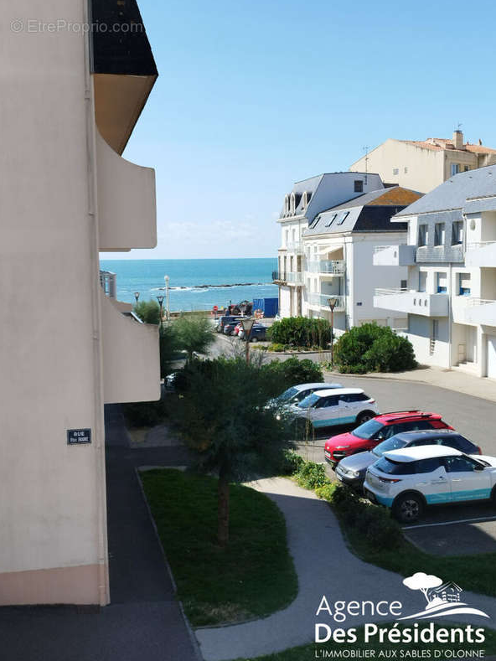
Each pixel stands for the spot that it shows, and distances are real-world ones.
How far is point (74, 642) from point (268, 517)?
21.5ft

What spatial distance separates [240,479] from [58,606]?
4.09 metres

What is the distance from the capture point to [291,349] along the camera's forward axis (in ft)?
146

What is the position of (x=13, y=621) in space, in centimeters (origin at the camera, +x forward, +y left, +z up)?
(978, 345, -428)

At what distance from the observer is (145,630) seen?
31.8 feet

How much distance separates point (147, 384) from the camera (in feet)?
35.6

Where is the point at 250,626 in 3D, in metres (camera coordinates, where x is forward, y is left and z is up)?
(10.02, -0.04, -4.46)

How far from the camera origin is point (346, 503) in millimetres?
15284

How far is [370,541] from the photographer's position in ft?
44.5

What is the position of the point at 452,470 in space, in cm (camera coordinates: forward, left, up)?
(1571, -482, -331)

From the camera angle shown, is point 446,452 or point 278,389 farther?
point 446,452

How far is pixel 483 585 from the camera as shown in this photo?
1117cm

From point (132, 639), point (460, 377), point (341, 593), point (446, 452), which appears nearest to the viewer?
point (132, 639)

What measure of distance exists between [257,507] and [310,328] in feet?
97.2

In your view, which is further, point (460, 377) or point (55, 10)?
point (460, 377)

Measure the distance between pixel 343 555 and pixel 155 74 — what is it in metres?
9.44

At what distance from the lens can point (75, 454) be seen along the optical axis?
10.3 meters

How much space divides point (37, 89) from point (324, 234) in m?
40.2

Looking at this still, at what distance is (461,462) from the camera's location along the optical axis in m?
15.9

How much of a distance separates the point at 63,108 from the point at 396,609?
9.33 meters

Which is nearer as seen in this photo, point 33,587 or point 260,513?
point 33,587

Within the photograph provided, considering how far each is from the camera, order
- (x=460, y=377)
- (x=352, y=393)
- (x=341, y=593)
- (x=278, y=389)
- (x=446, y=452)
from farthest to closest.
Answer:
(x=460, y=377), (x=352, y=393), (x=446, y=452), (x=278, y=389), (x=341, y=593)

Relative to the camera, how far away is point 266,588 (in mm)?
11400
